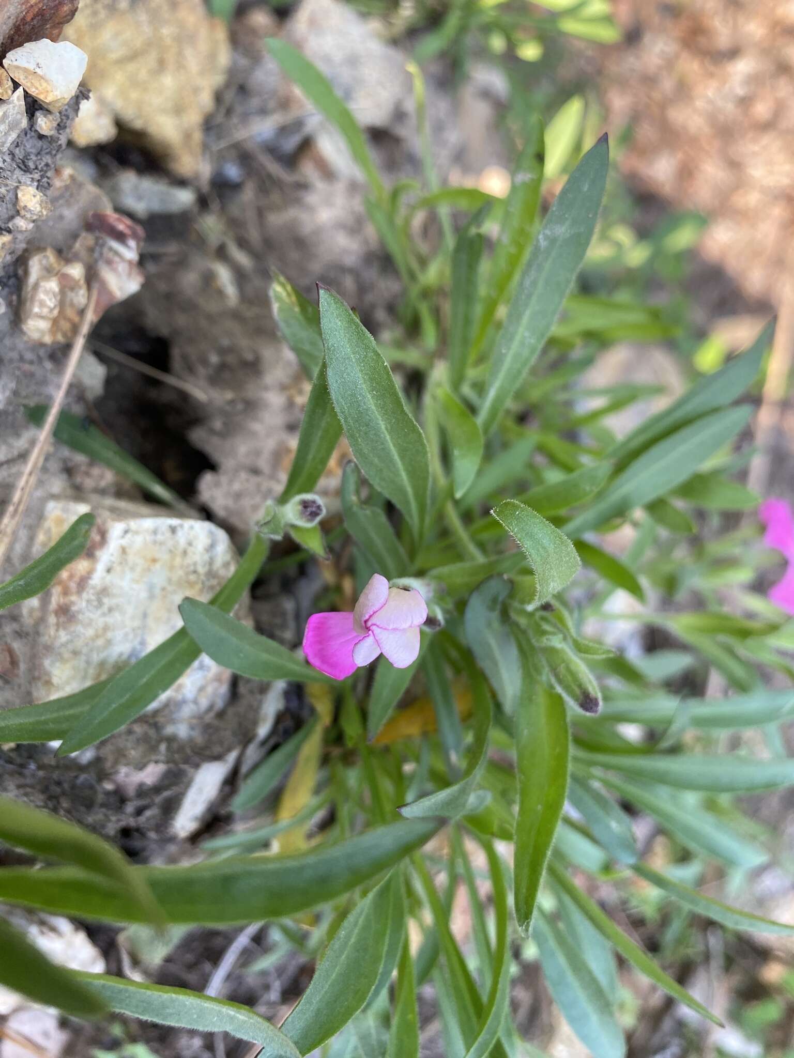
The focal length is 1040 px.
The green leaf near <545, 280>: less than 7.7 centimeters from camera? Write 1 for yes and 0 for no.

0

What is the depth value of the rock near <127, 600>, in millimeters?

176 millimeters

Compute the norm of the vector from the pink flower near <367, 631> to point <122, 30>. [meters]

0.131 meters

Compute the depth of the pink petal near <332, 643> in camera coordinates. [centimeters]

15.5 centimeters

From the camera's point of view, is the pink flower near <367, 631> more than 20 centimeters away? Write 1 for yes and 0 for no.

0

